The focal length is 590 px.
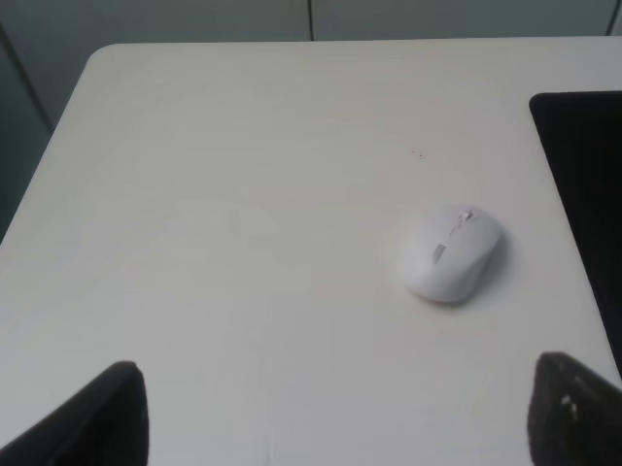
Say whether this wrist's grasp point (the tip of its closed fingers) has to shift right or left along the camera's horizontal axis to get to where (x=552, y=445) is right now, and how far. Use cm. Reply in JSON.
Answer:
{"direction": "right", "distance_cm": 4.1}

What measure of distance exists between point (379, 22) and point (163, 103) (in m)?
0.29

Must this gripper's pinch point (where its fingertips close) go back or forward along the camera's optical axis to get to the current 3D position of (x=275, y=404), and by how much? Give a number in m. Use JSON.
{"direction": "forward", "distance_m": 0.268}

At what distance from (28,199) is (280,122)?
0.23m

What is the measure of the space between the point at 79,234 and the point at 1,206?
47.5 cm

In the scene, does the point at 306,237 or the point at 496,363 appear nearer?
the point at 496,363

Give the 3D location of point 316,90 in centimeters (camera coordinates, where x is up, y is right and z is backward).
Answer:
(14.7, 0.0, -59.4)

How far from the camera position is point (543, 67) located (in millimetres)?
614

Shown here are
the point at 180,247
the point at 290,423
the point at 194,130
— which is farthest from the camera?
the point at 194,130

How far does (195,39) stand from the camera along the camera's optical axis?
753 millimetres

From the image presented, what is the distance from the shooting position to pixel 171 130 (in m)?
0.56

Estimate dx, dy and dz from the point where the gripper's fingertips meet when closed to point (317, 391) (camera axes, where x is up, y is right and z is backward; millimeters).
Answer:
(-74, -3, -273)

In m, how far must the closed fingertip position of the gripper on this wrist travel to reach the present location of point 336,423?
0.28

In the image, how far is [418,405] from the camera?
391mm

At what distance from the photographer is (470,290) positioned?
1.453 feet

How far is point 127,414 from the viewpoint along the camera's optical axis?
4.33 inches

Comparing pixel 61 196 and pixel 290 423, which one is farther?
pixel 61 196

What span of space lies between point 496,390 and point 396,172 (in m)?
0.21

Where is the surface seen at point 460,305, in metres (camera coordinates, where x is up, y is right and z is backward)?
(-0.051, 0.106, -0.438)

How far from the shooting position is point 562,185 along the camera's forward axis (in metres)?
0.50

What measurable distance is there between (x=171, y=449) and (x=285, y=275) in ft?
0.49

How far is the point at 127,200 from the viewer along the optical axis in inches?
19.89

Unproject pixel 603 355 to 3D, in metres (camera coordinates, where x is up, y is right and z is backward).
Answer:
(-0.082, 0.198, -0.411)

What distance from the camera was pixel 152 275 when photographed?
45.7cm

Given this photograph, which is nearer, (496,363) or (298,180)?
(496,363)

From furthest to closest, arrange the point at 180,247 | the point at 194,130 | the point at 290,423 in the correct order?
the point at 194,130, the point at 180,247, the point at 290,423

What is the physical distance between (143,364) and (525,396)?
10.21 inches
